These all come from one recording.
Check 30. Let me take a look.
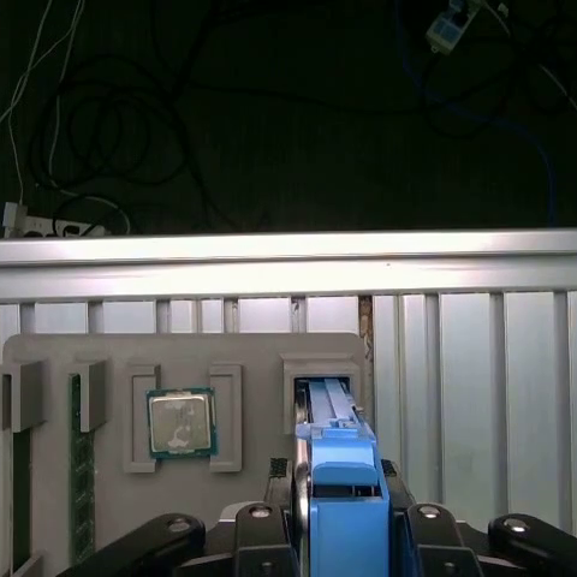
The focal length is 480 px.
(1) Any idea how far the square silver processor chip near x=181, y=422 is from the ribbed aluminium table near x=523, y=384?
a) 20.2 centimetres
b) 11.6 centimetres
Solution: a
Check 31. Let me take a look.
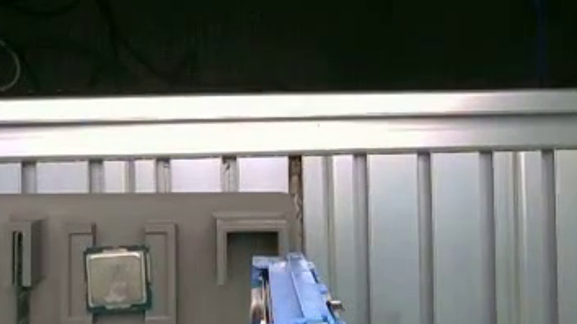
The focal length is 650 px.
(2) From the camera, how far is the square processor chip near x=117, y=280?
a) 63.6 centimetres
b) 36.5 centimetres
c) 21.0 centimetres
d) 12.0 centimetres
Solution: b
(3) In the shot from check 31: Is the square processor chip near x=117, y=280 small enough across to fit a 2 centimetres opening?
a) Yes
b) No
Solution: b
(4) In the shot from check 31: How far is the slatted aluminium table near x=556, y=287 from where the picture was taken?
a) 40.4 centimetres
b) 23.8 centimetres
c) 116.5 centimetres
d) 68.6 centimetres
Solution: a
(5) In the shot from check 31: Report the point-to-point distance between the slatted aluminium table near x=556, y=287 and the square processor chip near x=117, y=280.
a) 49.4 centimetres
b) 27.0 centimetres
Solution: b
